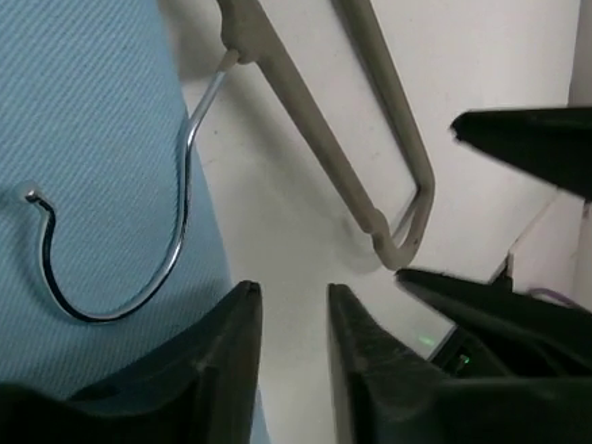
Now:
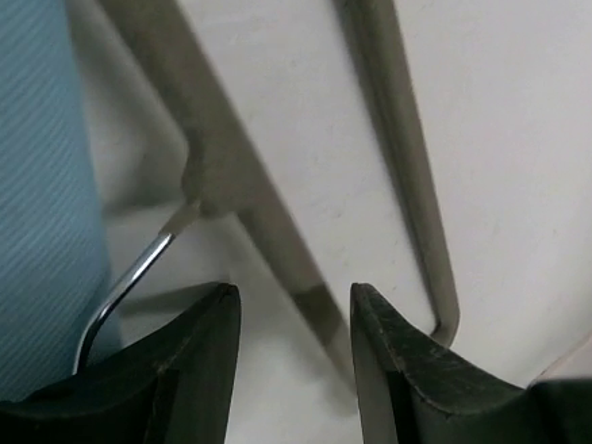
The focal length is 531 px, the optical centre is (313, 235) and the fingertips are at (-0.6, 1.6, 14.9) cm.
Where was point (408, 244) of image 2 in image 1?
[380, 112]
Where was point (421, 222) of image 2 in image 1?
[386, 89]
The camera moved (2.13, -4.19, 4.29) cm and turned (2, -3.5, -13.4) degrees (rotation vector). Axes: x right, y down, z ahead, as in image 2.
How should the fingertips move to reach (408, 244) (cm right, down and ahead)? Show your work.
In image 1: (380, 112)
Lens distortion: small
Corrected for the turn = (380, 112) rotated by (-2, 3.5, 13.4) degrees = (437, 153)
Parallax in y = 153 - 244 = -91 px
Pixels from centre = 153 - 235 = -82 px
Depth = (focal length * move down - pixels from centre * move ahead) / parallax = (531 * (-4.19) - (-82) * 4.29) / (-91) = (-2224.89 - (-351.78)) / (-91) = -1873.11 / (-91) = 20.6 cm
Right of the camera = (x - centre x) * depth / focal length = (408 - 313) * 20.6 / 531 = 3.7 cm
Down from the camera = (y - centre y) * depth / focal length = (244 - 235) * 20.6 / 531 = 0.3 cm
From the fingertips = (right, down, depth) - fingertips = (3.7, 0.3, 20.6) - (-0.6, 1.6, 14.9) = (4.3, -1.3, 5.7) cm
Between the fingers? no
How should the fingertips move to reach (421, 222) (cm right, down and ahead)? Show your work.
In image 1: (386, 89)
Lens distortion: small
Corrected for the turn = (386, 89) rotated by (-2, 3.5, 13.4) degrees = (448, 132)
Parallax in y = 132 - 222 = -90 px
Pixels from centre = 132 - 235 = -103 px
Depth = (focal length * move down - pixels from centre * move ahead) / parallax = (531 * (-4.19) - (-103) * 4.29) / (-90) = (-2224.89 - (-441.87)) / (-90) = -1783.02 / (-90) = 19.8 cm
Right of the camera = (x - centre x) * depth / focal length = (421 - 313) * 19.8 / 531 = 4.0 cm
Down from the camera = (y - centre y) * depth / focal length = (222 - 235) * 19.8 / 531 = -0.5 cm
From the fingertips = (right, down, depth) - fingertips = (4.0, -0.5, 19.8) - (-0.6, 1.6, 14.9) = (4.6, -2.1, 4.9) cm
Between the fingers? no
